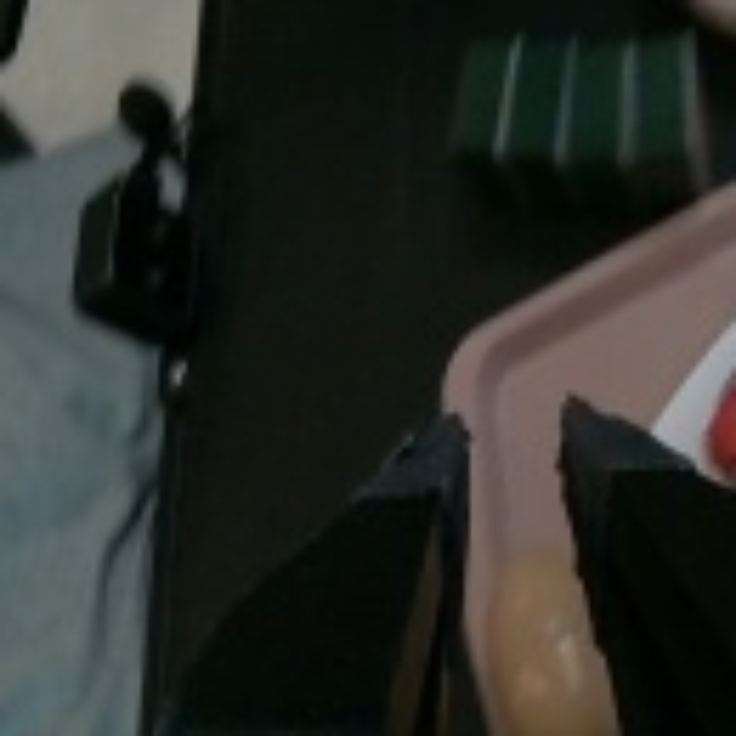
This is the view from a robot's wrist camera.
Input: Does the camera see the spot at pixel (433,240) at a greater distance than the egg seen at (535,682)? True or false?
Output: true
